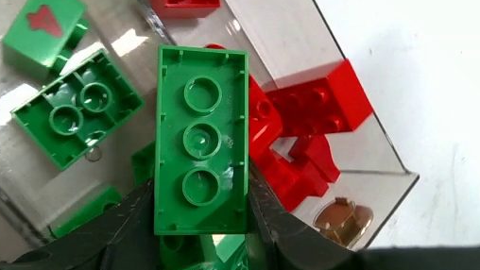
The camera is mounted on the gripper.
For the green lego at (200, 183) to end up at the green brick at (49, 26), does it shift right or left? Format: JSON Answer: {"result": "left"}
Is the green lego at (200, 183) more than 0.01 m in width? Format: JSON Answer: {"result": true}
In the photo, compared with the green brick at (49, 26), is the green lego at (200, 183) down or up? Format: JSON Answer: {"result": "down"}
